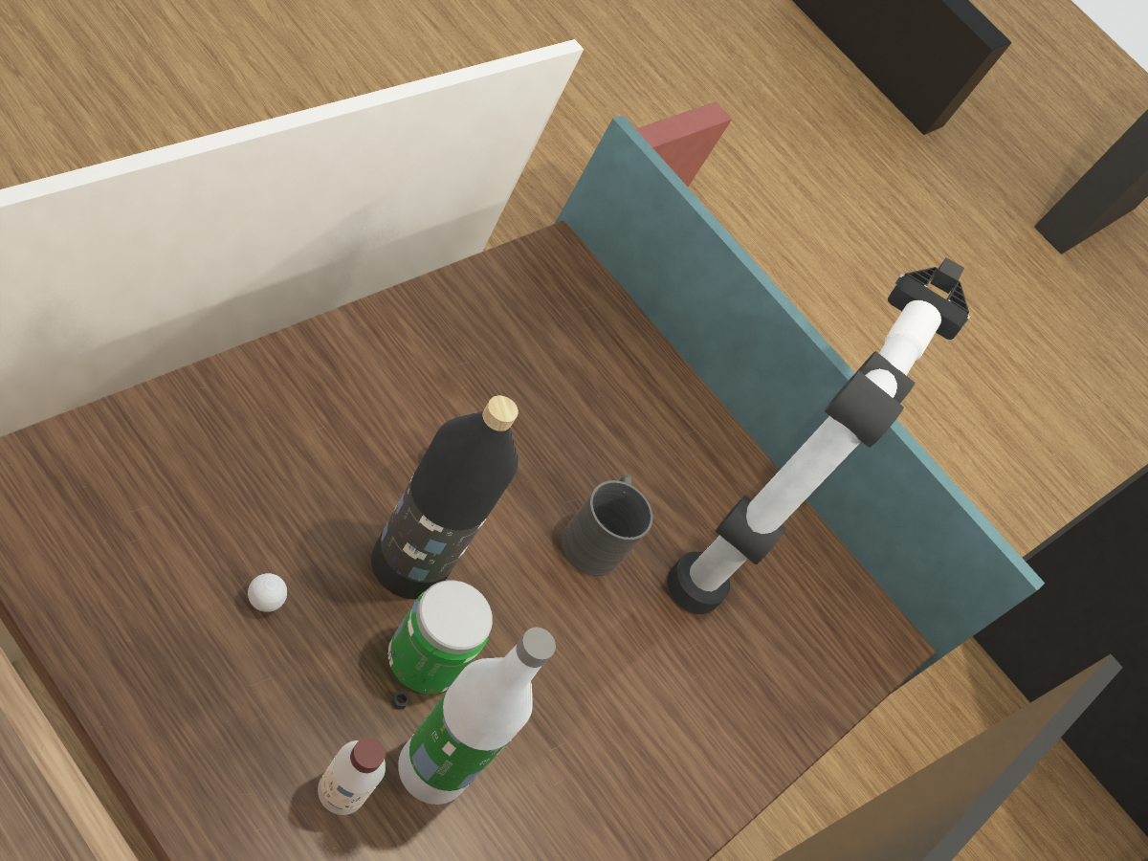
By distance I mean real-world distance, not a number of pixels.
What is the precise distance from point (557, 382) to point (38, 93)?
1.769m

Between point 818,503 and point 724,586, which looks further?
point 818,503

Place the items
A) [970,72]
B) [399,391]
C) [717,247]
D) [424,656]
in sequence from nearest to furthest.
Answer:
[424,656]
[399,391]
[717,247]
[970,72]

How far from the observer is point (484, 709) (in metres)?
1.159

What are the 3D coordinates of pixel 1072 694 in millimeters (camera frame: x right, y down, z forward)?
(567, 300, 1475)

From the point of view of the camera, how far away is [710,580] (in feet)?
5.035

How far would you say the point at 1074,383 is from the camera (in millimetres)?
3741

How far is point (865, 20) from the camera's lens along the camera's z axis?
4.167 meters

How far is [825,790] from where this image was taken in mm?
2628

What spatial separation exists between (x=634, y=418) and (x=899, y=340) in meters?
0.359

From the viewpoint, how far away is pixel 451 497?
1.273 meters

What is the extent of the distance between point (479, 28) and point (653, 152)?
203.8 cm

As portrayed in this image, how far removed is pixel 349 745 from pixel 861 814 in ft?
3.005

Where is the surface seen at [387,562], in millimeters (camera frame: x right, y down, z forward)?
(-201, 143, 1399)

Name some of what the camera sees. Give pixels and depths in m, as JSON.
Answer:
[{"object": "ball", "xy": [267, 592], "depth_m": 1.329}, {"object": "jar", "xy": [440, 636], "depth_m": 1.293}]

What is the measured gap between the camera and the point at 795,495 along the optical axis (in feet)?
4.618

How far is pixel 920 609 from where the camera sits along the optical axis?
1.682m

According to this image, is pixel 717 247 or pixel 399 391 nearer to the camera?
pixel 399 391
